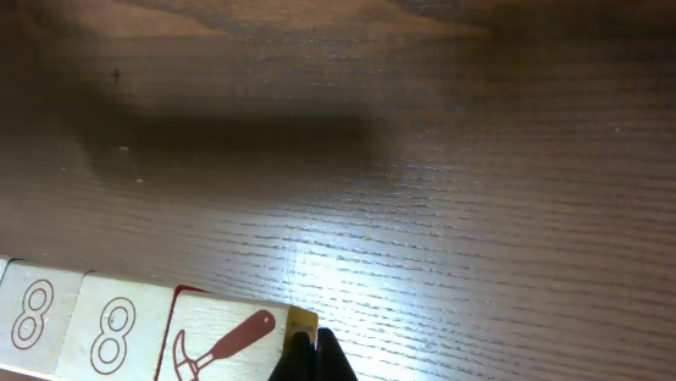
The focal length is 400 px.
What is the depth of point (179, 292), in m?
0.105
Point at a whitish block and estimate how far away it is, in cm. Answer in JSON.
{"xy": [20, 346], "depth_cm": 11.4}
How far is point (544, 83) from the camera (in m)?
0.136
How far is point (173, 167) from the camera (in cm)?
19.1
